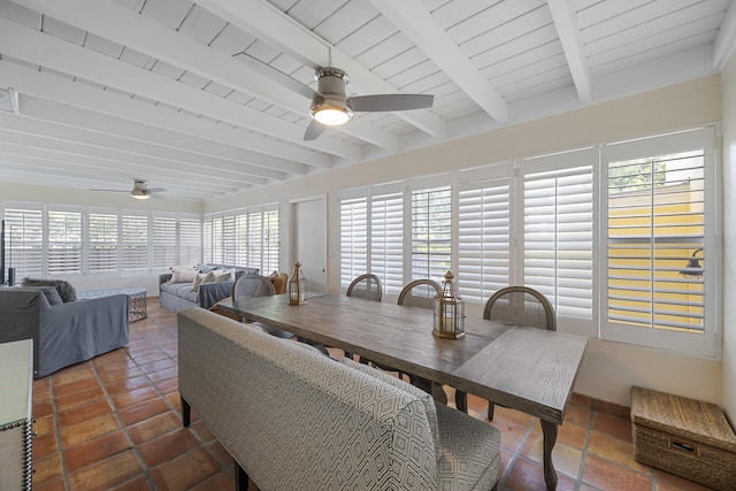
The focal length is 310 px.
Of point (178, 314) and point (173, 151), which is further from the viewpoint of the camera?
point (173, 151)

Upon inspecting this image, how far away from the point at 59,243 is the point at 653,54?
347 inches

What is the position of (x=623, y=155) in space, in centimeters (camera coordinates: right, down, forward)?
(182, -64, 220)

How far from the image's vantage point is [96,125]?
286 cm

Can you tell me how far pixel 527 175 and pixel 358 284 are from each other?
1801 mm

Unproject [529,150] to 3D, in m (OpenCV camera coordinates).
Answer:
(1.38, -0.82, 2.64)

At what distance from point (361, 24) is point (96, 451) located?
2936 millimetres

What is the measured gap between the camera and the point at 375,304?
250 cm

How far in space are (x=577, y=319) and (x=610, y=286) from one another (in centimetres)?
33

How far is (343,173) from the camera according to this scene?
4273mm

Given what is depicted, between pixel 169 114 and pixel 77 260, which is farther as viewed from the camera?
pixel 77 260

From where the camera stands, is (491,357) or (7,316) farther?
(7,316)

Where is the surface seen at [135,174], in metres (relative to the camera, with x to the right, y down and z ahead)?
(-3.60, -1.10, 4.77)

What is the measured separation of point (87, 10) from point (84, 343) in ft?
10.2

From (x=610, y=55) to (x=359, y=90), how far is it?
1.67 meters

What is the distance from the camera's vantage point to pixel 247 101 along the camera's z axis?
2.67 metres

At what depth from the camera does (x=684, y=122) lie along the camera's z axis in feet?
6.59

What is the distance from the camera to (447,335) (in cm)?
161

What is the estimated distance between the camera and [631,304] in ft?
7.11

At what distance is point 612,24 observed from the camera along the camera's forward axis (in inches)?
68.7

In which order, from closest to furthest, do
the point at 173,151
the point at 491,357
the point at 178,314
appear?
the point at 491,357 → the point at 178,314 → the point at 173,151

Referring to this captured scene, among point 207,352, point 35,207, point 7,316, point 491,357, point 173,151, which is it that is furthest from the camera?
point 35,207

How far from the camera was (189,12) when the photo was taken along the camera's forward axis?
167 centimetres
